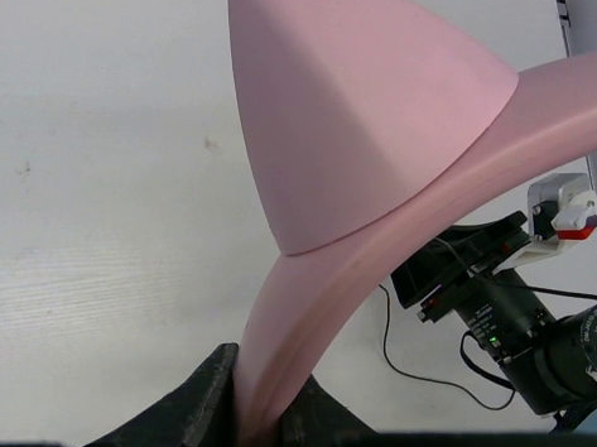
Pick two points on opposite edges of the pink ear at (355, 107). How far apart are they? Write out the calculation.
True span: about 5.1 cm
Edge pixels: (243, 122), (515, 86)
Span in the image = sqrt((515 - 243)^2 + (122 - 86)^2) = 274 px
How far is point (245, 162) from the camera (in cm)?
57.8
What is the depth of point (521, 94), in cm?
8.2
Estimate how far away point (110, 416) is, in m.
0.496
